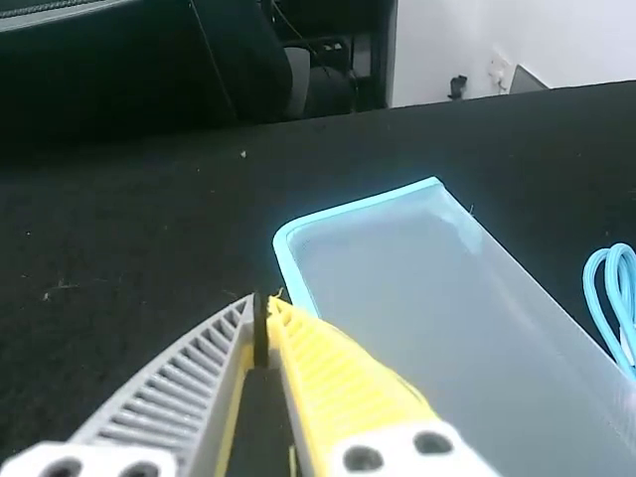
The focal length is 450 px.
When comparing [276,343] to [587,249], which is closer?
[276,343]

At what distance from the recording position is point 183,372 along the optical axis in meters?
0.097

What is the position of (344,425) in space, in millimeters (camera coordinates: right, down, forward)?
(7, 35, 82)

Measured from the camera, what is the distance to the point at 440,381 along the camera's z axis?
0.748ft

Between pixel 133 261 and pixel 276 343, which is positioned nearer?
pixel 276 343

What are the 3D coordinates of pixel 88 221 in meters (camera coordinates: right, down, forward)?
(-0.172, -0.010, 0.358)

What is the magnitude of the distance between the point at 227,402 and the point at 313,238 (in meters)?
0.224

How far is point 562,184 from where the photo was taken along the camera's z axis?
0.340 metres

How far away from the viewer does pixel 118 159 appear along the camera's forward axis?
0.424m

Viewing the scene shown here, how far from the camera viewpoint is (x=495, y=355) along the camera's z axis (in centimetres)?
23.8

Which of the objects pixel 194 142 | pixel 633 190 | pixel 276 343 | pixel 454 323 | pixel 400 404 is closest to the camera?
pixel 400 404

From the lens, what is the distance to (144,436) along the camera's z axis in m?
0.078

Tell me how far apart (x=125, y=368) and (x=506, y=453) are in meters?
0.196

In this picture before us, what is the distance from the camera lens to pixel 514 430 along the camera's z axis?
200 mm

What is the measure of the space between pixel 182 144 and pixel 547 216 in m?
0.319

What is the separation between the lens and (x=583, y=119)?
406mm

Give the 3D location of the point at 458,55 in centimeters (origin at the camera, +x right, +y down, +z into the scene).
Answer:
(52.6, -61.8, 157.5)

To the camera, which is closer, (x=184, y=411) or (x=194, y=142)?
(x=184, y=411)

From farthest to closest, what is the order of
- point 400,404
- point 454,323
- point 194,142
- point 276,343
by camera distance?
point 194,142 → point 454,323 → point 276,343 → point 400,404

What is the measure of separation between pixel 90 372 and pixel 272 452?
0.380ft

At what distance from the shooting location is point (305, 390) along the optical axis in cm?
9.3

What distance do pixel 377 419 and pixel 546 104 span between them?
0.439m

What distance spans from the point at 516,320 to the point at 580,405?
5.4 centimetres
